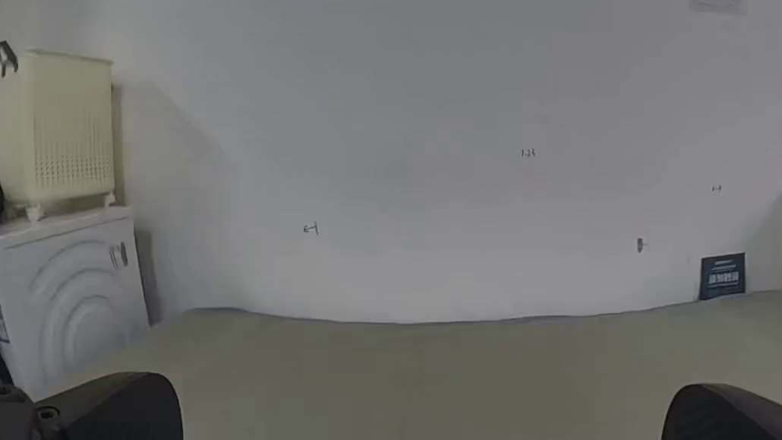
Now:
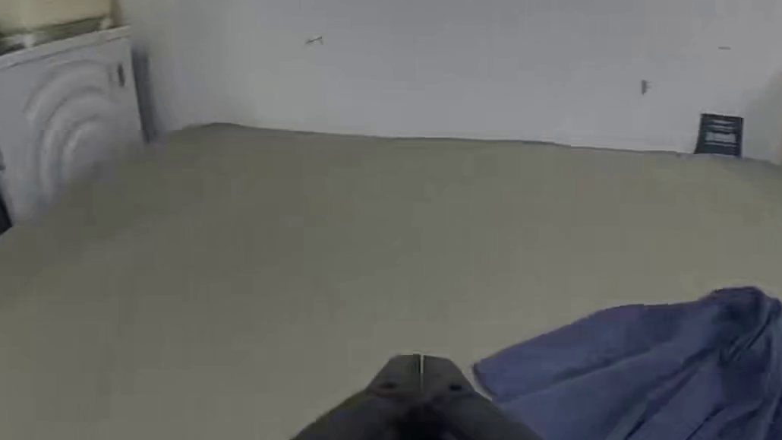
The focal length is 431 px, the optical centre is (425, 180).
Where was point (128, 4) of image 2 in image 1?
[131, 181]
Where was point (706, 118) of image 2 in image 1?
[706, 261]
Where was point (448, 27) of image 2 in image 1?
[439, 212]
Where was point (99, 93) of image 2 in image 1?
[103, 273]
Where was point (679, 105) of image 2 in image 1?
[676, 255]
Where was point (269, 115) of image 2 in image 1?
[269, 300]
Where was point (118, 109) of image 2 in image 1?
[122, 291]
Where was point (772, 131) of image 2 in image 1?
[775, 259]
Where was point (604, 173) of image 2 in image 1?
[603, 347]
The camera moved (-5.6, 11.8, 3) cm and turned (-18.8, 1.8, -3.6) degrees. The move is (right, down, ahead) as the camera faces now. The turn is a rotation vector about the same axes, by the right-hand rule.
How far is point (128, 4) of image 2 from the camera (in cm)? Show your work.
In image 1: (131, 181)
Lens distortion: too large to triangulate
Estimated depth ≈ 115.6 cm
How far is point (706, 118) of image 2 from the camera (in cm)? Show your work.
In image 1: (706, 261)
Lens distortion: too large to triangulate
Estimated depth ≈ 116.4 cm
